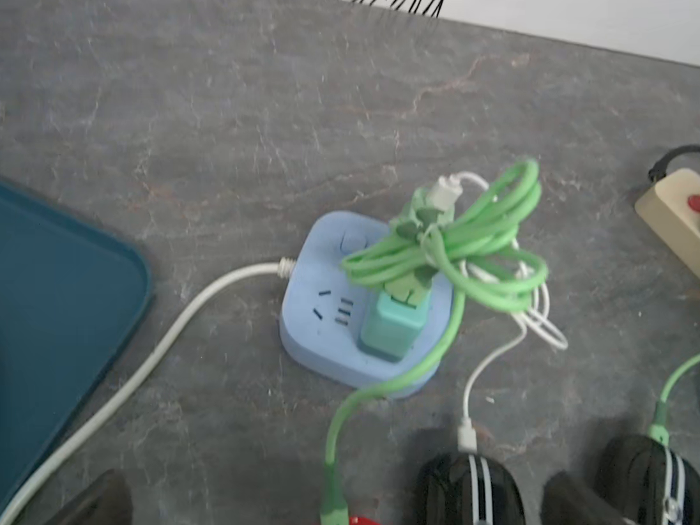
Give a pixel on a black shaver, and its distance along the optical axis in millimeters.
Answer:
[467, 519], 212 millimeters

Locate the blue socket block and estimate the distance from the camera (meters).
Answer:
(313, 280), 0.257 meters

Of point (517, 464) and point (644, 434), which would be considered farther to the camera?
point (644, 434)

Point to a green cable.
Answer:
[331, 453]

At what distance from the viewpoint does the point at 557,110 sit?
0.44 metres

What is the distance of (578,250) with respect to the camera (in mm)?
352

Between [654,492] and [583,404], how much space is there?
0.06 m

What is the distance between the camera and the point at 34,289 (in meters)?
0.24

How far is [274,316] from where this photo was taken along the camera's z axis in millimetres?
273

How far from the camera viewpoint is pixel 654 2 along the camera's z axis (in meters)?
0.53

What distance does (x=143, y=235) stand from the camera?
0.920 ft

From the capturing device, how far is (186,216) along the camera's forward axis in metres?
0.29

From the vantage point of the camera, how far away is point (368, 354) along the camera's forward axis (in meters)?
0.24

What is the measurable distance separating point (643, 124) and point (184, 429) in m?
0.52

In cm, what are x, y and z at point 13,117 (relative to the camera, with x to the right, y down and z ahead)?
(-25.0, -10.1, 30.5)

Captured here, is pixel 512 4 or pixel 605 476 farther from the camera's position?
pixel 512 4

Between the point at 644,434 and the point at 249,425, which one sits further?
the point at 644,434

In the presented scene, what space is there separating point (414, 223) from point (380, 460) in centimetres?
13.8

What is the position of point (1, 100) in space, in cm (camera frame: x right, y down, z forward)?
(-26.4, -11.5, 31.1)

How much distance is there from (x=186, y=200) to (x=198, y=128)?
70 millimetres
